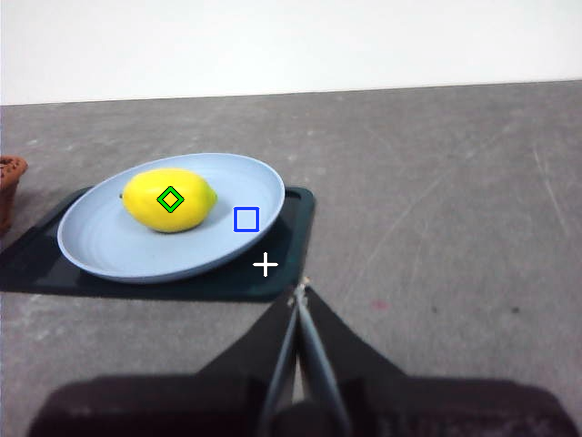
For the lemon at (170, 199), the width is eight centimetres.
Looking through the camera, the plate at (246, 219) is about thirty-eight centimetres away.
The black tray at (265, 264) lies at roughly thirty-three centimetres from the camera.
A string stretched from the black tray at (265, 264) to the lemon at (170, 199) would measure ten centimetres.
